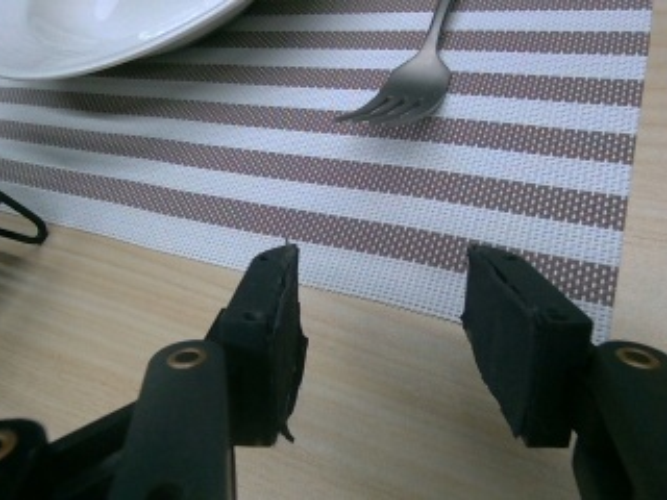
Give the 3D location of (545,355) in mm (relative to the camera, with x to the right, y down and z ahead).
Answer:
(32, 16, 68)

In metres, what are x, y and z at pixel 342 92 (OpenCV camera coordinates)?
(0.004, -0.062, 0.178)

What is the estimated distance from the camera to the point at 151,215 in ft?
0.576

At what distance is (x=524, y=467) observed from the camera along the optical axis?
0.104 meters

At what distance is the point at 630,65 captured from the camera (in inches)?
5.77

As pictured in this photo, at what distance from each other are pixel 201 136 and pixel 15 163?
0.101m

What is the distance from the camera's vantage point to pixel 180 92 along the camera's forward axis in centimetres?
20.8

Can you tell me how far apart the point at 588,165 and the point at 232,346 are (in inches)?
4.72

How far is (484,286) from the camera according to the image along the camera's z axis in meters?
0.088

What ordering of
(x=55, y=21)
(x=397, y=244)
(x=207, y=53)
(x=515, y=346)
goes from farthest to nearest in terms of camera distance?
1. (x=55, y=21)
2. (x=207, y=53)
3. (x=397, y=244)
4. (x=515, y=346)

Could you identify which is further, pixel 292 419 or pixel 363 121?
pixel 363 121

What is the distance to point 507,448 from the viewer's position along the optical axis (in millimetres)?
107

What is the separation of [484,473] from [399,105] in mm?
116

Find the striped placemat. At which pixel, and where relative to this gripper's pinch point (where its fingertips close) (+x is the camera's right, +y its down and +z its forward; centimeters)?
(484, 157), offset (3.8, -3.9, 3.4)

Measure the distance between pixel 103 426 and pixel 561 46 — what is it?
6.96 inches

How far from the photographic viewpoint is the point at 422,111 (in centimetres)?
15.3

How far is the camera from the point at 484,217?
5.35 inches

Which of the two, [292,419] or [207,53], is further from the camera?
[207,53]
